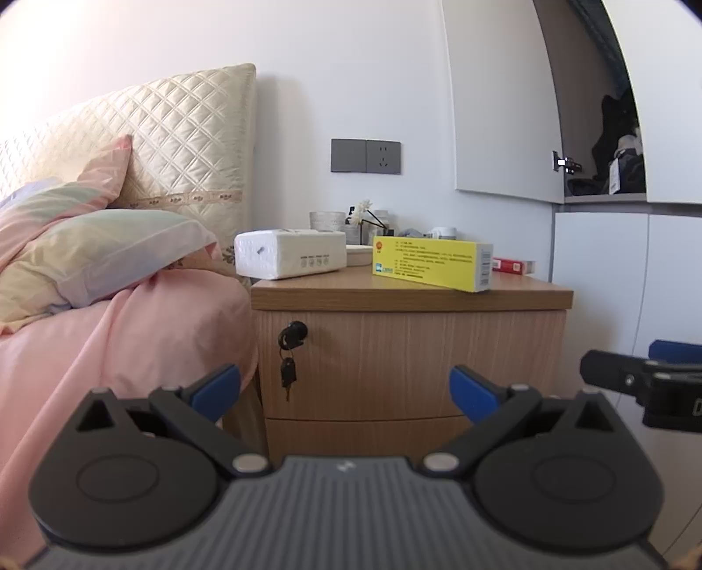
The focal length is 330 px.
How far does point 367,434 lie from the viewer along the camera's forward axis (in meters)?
0.385

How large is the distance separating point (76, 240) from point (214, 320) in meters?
0.225

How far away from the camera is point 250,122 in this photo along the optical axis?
65.7cm

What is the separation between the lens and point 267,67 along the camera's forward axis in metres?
0.691

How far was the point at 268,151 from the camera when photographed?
2.428 ft

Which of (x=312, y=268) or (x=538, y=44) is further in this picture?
(x=538, y=44)

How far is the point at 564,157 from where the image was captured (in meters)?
0.743

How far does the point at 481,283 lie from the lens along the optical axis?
33.2 centimetres

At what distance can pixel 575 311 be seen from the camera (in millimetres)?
718

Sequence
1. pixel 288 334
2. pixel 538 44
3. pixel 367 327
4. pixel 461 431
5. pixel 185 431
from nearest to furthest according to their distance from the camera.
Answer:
pixel 185 431
pixel 288 334
pixel 367 327
pixel 461 431
pixel 538 44

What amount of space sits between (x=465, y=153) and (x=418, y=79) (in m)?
0.241

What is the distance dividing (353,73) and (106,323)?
0.798 metres

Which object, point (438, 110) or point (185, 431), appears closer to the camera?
point (185, 431)

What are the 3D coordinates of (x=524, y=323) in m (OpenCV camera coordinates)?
(0.223, 0.040, 0.366)

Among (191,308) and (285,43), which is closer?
(191,308)

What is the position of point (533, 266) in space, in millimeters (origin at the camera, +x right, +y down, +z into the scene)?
(328, -44, 507)

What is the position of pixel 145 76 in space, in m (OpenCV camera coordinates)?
(-0.594, -0.631, 0.652)

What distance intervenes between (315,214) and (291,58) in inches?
18.26

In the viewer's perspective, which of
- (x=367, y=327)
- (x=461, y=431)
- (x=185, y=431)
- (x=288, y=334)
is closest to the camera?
(x=185, y=431)

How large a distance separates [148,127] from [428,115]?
0.696 meters

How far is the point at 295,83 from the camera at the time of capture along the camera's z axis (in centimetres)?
70.7

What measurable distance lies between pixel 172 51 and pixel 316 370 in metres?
0.965

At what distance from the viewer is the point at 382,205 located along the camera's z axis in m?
0.785
